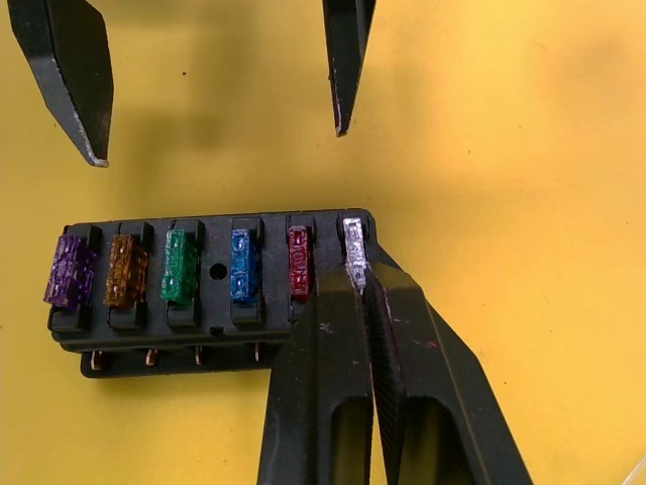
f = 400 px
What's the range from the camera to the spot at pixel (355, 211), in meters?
Roughly 0.123 meters from the viewpoint.
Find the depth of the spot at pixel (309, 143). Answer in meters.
Estimated at 0.164 meters.
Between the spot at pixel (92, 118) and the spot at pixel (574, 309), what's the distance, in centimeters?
I'd say 17.4 centimeters.
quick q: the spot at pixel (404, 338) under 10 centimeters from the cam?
Yep
